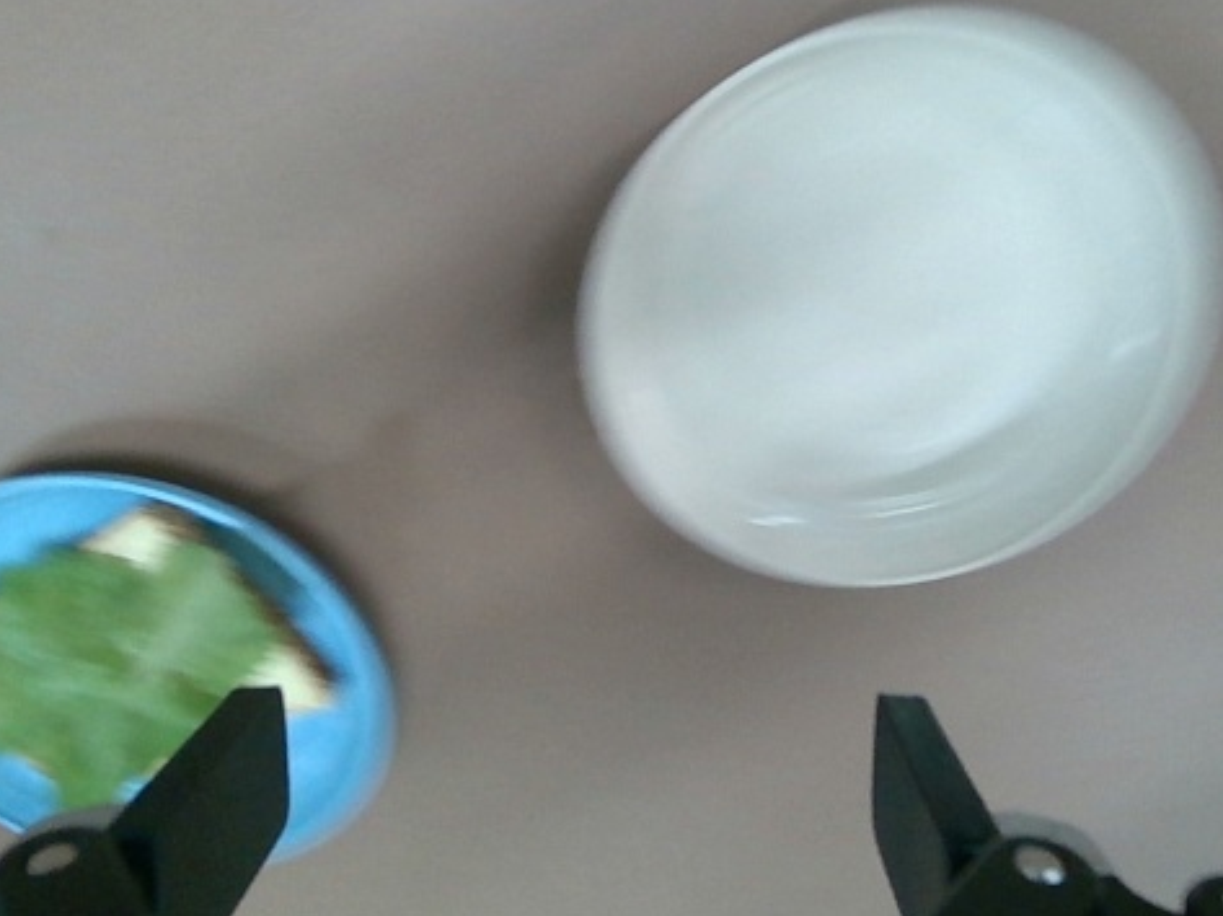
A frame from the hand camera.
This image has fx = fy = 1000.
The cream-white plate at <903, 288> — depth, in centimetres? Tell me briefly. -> Along the camera's viewing axis, the cream-white plate at <903, 288> is 34 centimetres out.
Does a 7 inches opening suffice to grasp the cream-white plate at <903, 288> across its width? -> no
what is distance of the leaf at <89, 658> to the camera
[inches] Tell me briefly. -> The leaf at <89, 658> lies at roughly 15 inches from the camera.
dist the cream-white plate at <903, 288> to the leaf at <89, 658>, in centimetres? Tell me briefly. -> As the crow flies, the cream-white plate at <903, 288> to the leaf at <89, 658> is 33 centimetres.
